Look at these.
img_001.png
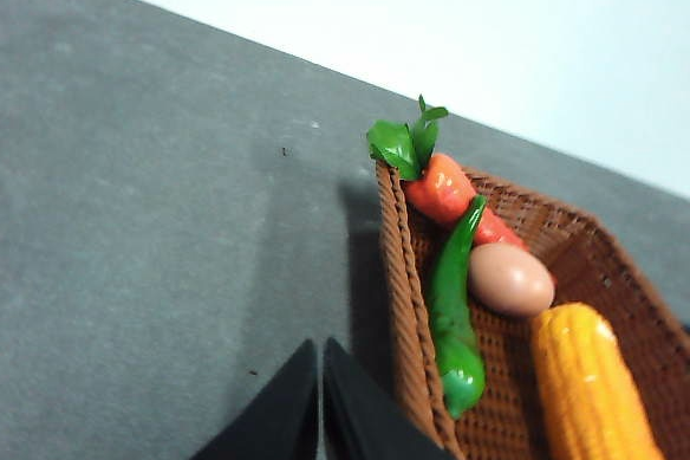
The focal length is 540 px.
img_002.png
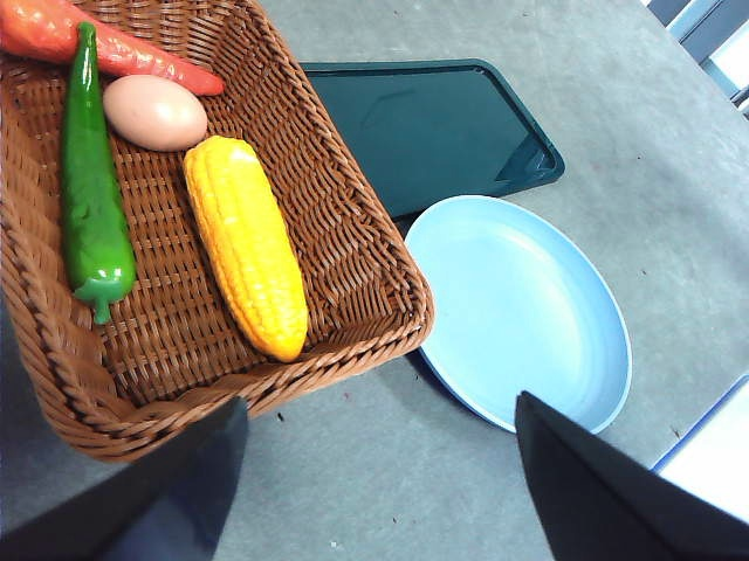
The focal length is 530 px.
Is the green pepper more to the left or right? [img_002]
left
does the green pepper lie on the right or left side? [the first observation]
right
